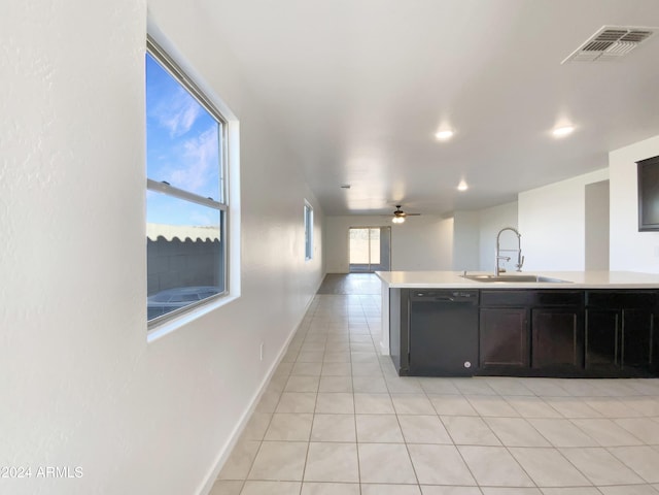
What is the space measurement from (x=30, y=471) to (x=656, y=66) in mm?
3430

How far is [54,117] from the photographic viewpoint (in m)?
0.74

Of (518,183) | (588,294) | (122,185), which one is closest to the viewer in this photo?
(122,185)

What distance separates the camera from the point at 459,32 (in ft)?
5.44

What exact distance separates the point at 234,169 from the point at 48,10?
134 centimetres

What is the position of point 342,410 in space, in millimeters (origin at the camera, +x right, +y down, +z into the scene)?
(96, 1217, 2346)

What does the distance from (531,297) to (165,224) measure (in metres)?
2.97

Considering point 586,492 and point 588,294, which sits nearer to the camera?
point 586,492

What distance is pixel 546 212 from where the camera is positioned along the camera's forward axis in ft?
20.2

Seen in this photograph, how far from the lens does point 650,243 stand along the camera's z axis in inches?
131

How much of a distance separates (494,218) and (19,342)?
10.8 meters

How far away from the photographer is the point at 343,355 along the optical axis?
353 centimetres

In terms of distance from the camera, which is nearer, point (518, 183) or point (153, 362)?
point (153, 362)

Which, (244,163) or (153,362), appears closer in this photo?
(153,362)

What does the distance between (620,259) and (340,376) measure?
11.6 ft

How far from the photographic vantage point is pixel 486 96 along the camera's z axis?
2385mm

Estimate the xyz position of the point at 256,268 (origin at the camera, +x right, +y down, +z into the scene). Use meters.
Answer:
(-0.58, 0.17, 2.49)

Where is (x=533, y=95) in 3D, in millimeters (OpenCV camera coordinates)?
(1537, -1142, 2365)

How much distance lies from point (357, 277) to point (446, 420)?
8581 millimetres

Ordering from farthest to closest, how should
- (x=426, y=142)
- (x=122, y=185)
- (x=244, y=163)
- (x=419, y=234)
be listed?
1. (x=419, y=234)
2. (x=426, y=142)
3. (x=244, y=163)
4. (x=122, y=185)

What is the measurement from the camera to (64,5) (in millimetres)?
771

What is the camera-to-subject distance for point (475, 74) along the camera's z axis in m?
2.08

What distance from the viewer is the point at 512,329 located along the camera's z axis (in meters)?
2.85
